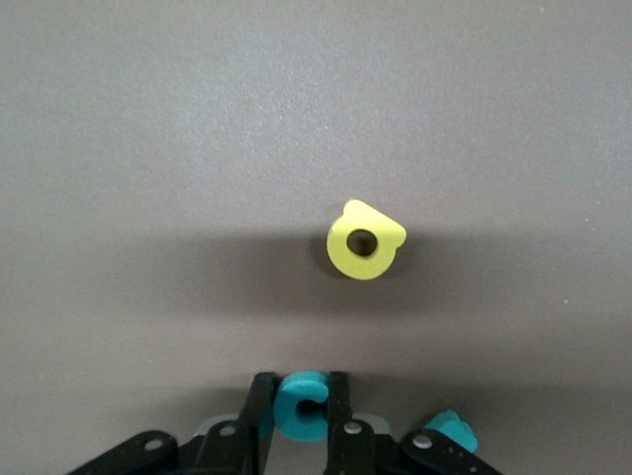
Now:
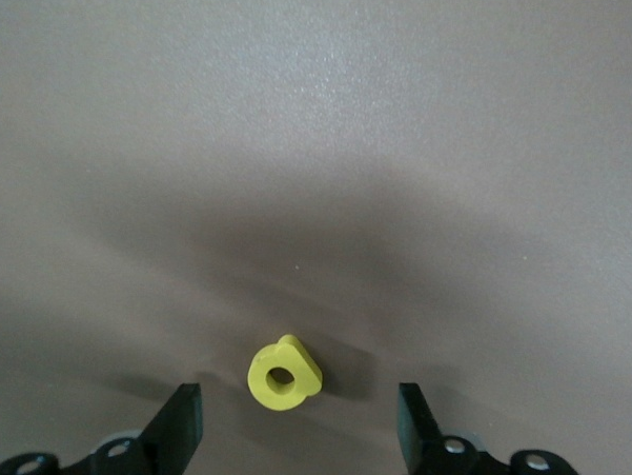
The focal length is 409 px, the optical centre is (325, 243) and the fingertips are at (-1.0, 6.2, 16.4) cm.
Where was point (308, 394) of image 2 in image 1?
[397, 246]
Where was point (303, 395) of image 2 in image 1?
[392, 249]
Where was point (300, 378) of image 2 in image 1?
[381, 231]
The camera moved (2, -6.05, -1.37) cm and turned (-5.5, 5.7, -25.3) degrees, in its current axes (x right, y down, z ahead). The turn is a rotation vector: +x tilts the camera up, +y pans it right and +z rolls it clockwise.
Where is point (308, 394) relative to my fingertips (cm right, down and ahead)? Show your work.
Same point in image 1: (397, 246)
Lens distortion: small
Without the rotation = (397, 246) rotated by (5.5, -5.7, 25.3) degrees = (357, 229)
Shift in y = 229 − 394 = -165 px
Pixels from centre = 229 − 243 = -14 px
Depth = (focal length × move down − pixels from centre × move ahead) / shift = (409 × (-6.05) − (-14) × (-1.37)) / (-165) = (-2474.45 − 19.18) / (-165) = -2493.63 / (-165) = 15.1 cm
Right of the camera = (x − centre x) × depth / focal length = (308 − 325) × 15.1 / 409 = -0.6 cm
Down from the camera = (y − centre y) × depth / focal length = (394 − 243) × 15.1 / 409 = 5.6 cm
Offset = (right, down, depth) − fingertips = (-0.6, 5.6, 15.1) − (-1.0, 6.2, 16.4) = (0.4, -0.6, -1.3) cm
Would the fingertips close on that exact spot? yes
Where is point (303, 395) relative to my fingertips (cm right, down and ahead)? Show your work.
Same point in image 1: (392, 249)
Lens distortion: small
Without the rotation = (392, 249) rotated by (5.5, -5.7, 25.3) degrees = (352, 230)
Shift in y = 230 − 395 = -165 px
Pixels from centre = 230 − 243 = -13 px
Depth = (focal length × move down − pixels from centre × move ahead) / shift = (409 × (-6.05) − (-13) × (-1.37)) / (-165) = (-2474.45 − 17.81) / (-165) = -2492.26 / (-165) = 15.1 cm
Right of the camera = (x − centre x) × depth / focal length = (303 − 325) × 15.1 / 409 = -0.8 cm
Down from the camera = (y − centre y) × depth / focal length = (395 − 243) × 15.1 / 409 = 5.6 cm
Offset = (right, down, depth) − fingertips = (-0.8, 5.6, 15.1) − (-1.0, 6.2, 16.4) = (0.2, -0.6, -1.3) cm
Would the fingertips close on that exact spot? yes
